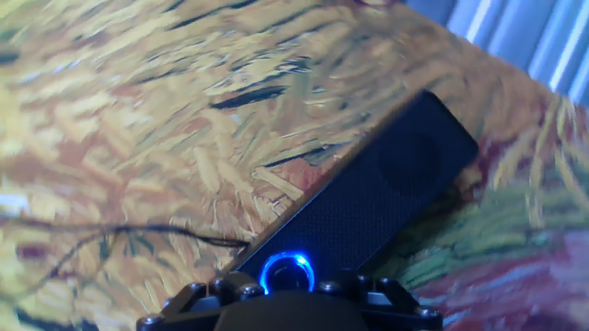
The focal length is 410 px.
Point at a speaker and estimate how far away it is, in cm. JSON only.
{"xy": [332, 233], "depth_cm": 27.7}
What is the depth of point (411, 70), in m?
0.34
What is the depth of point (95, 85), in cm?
32.8
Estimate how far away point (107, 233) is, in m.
0.32
